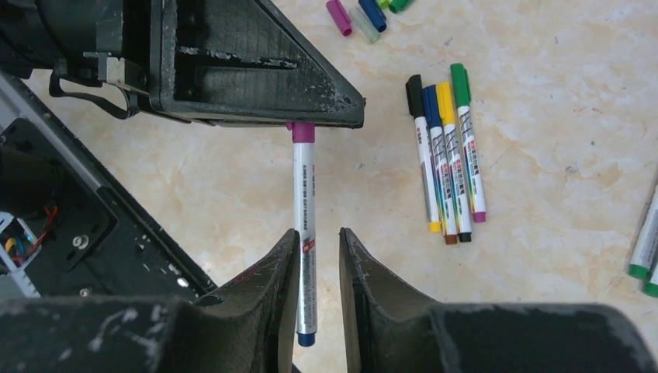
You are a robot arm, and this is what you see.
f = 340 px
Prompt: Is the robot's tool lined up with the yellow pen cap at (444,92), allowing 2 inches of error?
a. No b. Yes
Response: a

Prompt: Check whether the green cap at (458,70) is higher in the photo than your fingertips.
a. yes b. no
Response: a

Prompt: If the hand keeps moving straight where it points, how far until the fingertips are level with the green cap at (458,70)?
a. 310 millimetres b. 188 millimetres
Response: b

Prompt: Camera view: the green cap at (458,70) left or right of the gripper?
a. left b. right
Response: b

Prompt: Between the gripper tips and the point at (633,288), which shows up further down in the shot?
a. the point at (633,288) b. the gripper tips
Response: a

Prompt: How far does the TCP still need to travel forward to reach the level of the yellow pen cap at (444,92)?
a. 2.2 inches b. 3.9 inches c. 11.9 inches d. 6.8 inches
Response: d

